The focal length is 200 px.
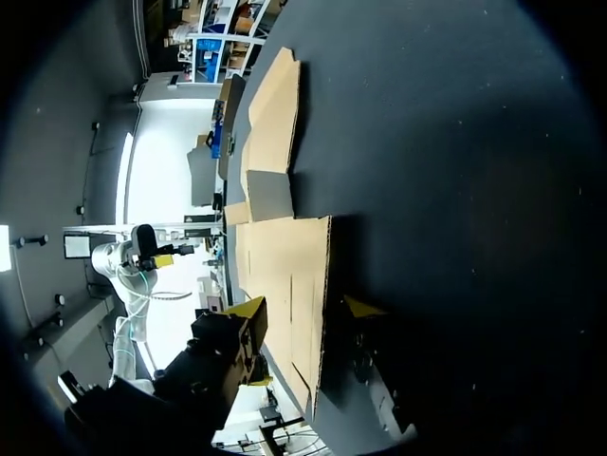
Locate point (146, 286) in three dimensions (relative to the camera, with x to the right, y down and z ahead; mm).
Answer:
(-527, 192, 487)

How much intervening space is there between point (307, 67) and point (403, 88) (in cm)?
11.9

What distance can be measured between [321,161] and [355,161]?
1.29 inches

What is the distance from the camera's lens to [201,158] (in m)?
2.806

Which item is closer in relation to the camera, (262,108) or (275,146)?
(275,146)

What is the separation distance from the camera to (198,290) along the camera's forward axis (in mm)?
2987

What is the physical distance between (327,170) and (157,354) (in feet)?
12.975

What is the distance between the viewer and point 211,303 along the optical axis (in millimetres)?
2886

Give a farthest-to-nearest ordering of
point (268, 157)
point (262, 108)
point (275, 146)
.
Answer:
point (262, 108), point (268, 157), point (275, 146)

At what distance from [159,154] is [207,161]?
100.7 cm

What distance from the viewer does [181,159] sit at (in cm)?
282.3

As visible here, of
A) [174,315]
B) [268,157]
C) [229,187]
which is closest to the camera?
[268,157]

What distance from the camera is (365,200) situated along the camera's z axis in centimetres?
8.8

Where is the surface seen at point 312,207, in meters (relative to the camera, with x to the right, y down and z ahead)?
(0.005, -0.014, 0.133)

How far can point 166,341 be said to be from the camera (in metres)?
2.371

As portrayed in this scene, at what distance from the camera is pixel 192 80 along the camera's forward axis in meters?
2.340

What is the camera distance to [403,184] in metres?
0.068

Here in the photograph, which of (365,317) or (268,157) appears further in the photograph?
(268,157)

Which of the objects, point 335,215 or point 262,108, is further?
point 262,108

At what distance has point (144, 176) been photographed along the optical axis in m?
2.542

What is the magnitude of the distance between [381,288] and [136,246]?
1.683ft

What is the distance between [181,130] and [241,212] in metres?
3.625

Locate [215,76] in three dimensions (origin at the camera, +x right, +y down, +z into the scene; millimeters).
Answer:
(-1524, -2577, 2416)
